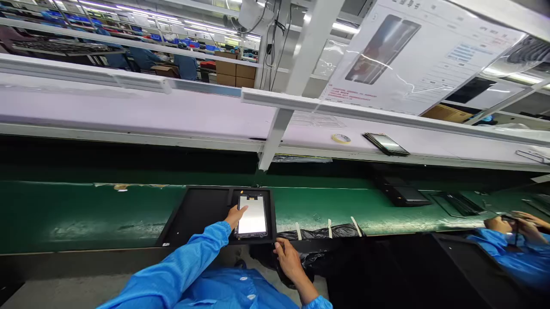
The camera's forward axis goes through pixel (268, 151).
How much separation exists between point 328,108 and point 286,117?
0.349 ft

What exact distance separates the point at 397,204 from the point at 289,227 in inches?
33.10

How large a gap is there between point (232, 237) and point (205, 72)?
7.59 meters

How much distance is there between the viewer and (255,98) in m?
0.28

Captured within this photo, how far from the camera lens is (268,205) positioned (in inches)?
26.20

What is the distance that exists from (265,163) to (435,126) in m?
0.53

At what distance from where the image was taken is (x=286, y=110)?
345 mm

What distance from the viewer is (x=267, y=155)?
0.51 m

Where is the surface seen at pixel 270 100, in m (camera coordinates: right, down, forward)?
(0.004, -0.142, 0.279)

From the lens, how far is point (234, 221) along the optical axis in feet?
1.63

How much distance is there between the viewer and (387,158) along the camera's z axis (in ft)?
2.05

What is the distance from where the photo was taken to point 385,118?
1.098 feet

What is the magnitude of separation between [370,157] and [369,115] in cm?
37.5

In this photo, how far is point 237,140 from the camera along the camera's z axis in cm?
46.8

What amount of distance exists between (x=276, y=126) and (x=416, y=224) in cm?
131.1

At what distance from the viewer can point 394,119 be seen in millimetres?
339

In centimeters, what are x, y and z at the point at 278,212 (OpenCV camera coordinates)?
(5.6, 45.4, 75.4)

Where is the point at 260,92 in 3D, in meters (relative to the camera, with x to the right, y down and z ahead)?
(-0.017, -0.160, 0.271)
